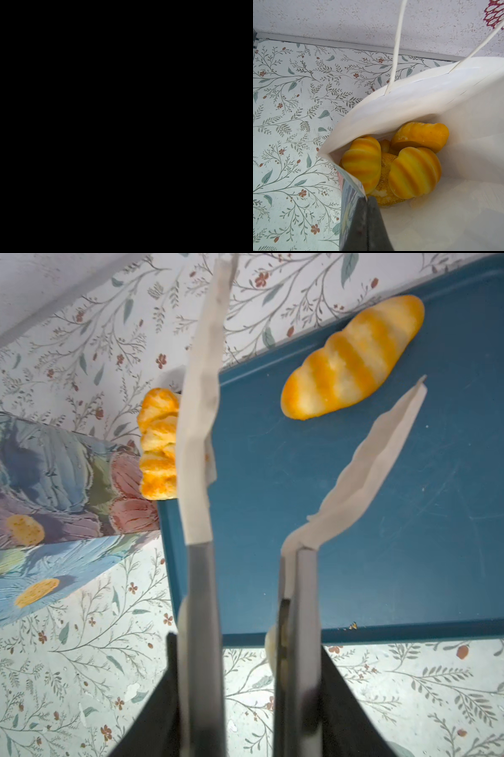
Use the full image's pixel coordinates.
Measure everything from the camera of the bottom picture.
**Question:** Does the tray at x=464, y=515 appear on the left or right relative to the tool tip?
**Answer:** Right.

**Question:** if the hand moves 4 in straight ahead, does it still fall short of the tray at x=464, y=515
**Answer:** Yes.

